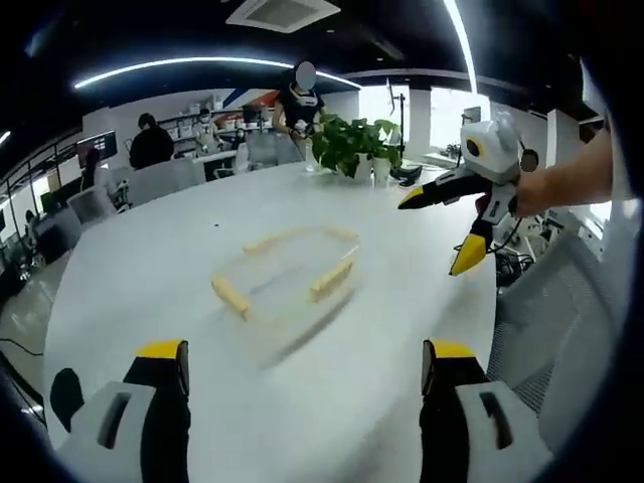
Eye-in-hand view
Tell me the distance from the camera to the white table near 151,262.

35.2 centimetres

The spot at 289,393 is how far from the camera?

16.5 centimetres

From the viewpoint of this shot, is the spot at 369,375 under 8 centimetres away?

nope

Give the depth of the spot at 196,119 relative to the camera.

387.5 centimetres

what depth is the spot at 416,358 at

19.2 centimetres

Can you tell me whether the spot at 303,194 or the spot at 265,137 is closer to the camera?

the spot at 303,194

